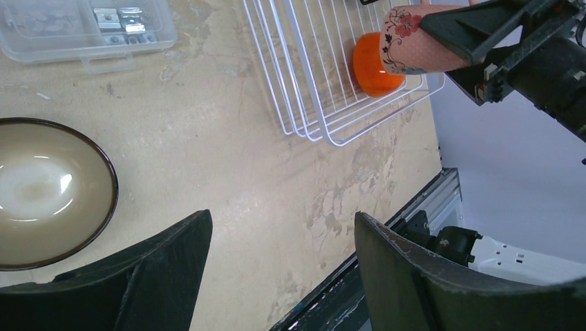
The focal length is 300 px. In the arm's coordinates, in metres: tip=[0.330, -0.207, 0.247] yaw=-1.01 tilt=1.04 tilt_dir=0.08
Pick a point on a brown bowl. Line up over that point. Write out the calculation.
Brown bowl: pixel (57, 174)
Where the gripper would land: (160, 193)
Offset right in the image ≈ -0.090 m
Offset up in the image ≈ 0.020 m
Image right, in the arm's axes = (cos(yaw), sin(yaw)) = (cos(-1.01), sin(-1.01)) = (0.532, -0.847)
Image up, in the arm's axes = (-sin(yaw), cos(yaw)) = (0.847, 0.532)
Move = offset right * image right + offset up * image up = -0.090 * (0.532, -0.847) + 0.020 * (0.847, 0.532) = (-0.031, 0.087) m
New position = tip + move = (0.330, -0.207) + (-0.031, 0.087) = (0.299, -0.120) m
Distance to move = sqrt((-0.031)^2 + 0.087^2) = 0.092 m
Lined up before moving (within 0.02 m)? 0.092 >= 0.02, so no
